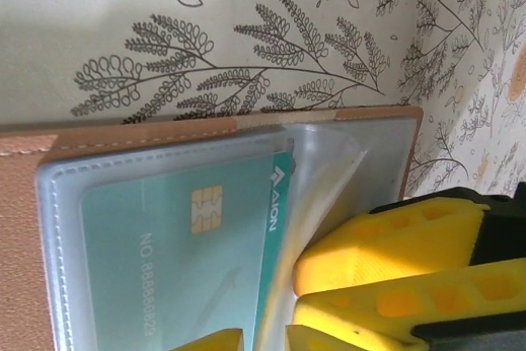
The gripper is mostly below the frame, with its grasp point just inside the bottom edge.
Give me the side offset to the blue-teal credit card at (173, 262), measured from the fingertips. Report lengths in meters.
left by 0.022 meters
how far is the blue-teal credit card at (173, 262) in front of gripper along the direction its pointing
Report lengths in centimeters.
roughly 0.8 centimeters
